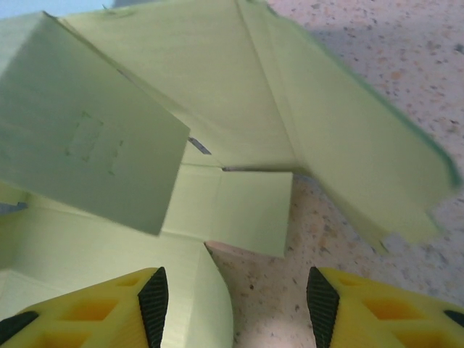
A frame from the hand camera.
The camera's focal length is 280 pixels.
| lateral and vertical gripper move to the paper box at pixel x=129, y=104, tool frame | 29 mm left and 56 mm up |
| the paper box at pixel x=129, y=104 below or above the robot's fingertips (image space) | above |
